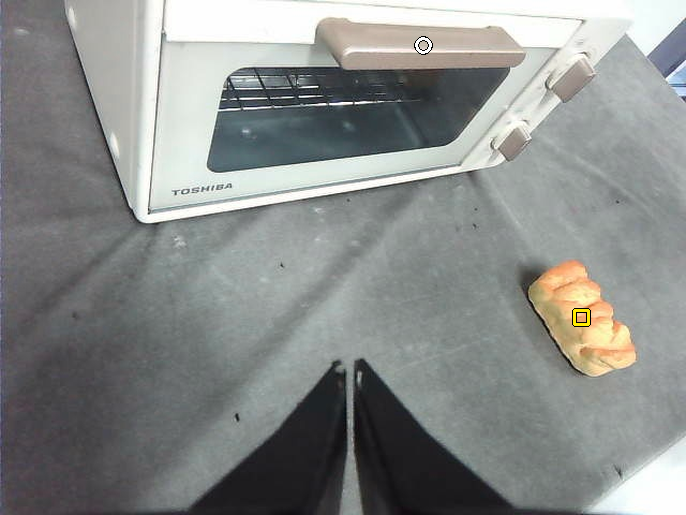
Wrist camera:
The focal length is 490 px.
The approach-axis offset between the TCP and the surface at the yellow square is 26.7 cm.
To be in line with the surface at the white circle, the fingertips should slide 3.9 cm right.
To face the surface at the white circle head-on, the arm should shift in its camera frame up.
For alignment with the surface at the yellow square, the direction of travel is right.
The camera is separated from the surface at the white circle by 26.1 cm.
